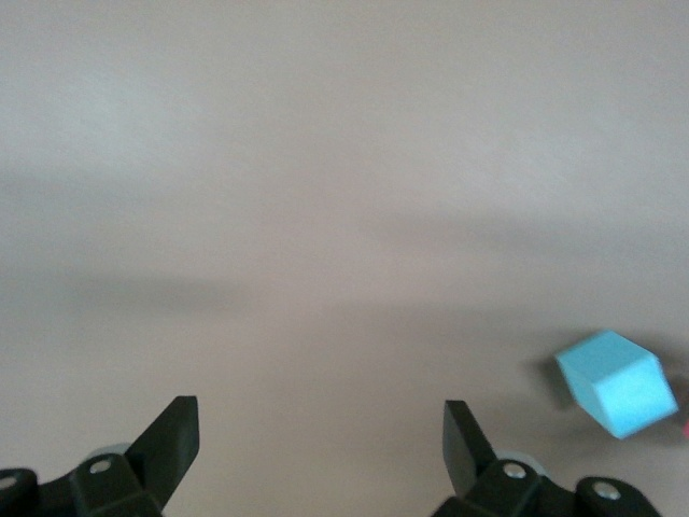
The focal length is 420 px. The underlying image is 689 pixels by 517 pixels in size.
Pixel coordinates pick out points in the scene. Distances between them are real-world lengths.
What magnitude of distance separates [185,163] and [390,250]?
0.192m

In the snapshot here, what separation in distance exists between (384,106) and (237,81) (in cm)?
12.4

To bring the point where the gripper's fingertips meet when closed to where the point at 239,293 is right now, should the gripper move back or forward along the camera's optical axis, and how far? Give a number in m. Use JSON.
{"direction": "forward", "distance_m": 0.213}

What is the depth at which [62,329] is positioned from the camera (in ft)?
1.216

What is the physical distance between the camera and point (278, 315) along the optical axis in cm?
38.4

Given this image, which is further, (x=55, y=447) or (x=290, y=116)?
(x=55, y=447)

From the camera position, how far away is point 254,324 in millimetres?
384

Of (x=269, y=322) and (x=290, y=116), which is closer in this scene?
(x=290, y=116)

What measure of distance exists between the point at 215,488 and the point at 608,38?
1.820 ft

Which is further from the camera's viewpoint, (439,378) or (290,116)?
(439,378)

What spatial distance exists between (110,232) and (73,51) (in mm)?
145

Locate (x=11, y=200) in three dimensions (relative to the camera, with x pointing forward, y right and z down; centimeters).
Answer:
(34.6, -28.2, -5.2)

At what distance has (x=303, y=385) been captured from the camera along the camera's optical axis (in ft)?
1.311

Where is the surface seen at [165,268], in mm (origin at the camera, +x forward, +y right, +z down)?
(367, -161, 5)

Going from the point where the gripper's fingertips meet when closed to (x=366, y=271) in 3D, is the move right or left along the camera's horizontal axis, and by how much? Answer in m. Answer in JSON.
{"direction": "right", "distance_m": 0.027}

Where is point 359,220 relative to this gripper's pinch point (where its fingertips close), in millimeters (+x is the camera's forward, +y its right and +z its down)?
(208, 20, -100)

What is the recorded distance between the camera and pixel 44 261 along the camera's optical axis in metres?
0.358

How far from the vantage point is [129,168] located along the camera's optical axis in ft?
1.143

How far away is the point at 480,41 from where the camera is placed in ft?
1.149

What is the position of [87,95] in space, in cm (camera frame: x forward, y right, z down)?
(33.4, -21.0, -13.6)

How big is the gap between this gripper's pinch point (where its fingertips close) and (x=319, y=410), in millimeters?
256

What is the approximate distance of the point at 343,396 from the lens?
0.406 meters

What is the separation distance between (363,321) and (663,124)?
12.94 inches

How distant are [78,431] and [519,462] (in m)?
0.426

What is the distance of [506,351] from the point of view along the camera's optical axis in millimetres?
410
